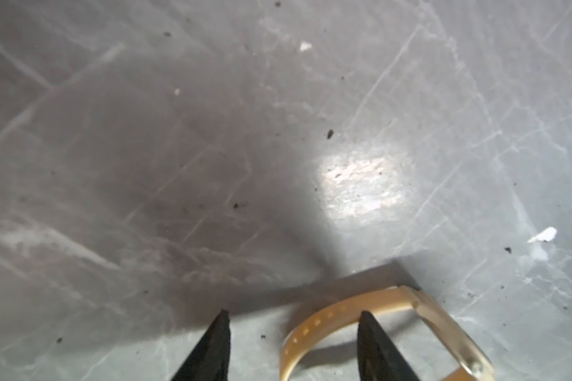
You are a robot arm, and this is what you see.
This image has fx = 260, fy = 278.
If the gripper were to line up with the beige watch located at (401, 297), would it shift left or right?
right
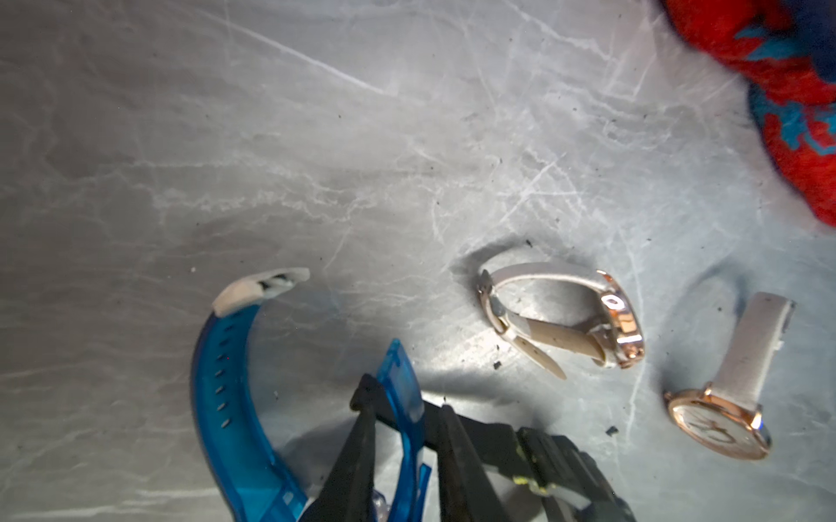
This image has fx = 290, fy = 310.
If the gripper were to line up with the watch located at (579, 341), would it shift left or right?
right
